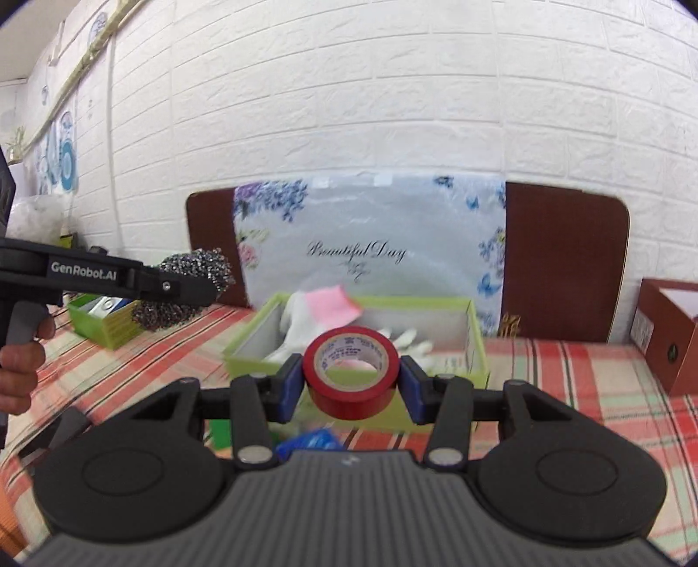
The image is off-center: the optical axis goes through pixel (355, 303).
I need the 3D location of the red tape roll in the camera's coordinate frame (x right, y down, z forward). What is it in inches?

(-0.1, 1.0, 5.4)

